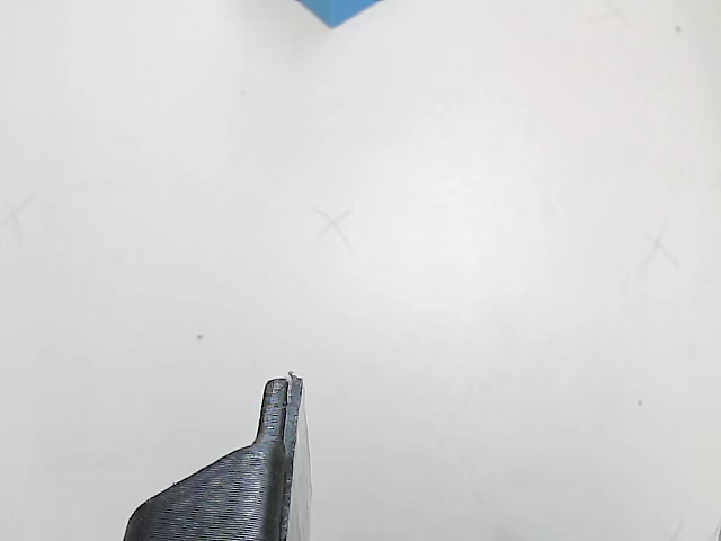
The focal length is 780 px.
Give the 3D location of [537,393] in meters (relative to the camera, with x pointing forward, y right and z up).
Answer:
(0.219, 0.045, -0.035)

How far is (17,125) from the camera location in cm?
23.6

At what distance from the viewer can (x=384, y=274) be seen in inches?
9.02

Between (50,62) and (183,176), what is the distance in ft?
0.246

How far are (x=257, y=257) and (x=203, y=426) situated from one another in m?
0.053

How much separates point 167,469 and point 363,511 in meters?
0.055

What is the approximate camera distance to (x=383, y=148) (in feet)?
0.804

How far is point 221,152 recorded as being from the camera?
0.239m

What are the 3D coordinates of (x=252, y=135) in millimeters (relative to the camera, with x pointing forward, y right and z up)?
(242, -41, 44)

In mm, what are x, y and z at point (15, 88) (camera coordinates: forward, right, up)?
(241, -131, 67)

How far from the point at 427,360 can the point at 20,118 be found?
0.160 meters

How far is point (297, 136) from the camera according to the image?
0.799 feet

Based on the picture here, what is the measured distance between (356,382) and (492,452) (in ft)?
0.142

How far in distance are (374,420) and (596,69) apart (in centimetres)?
15.3

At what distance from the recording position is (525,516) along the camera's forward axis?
0.204 m

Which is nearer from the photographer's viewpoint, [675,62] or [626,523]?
[626,523]

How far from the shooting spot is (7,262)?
0.218 metres

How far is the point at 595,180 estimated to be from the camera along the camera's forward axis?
247mm

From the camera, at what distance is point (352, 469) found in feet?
0.679
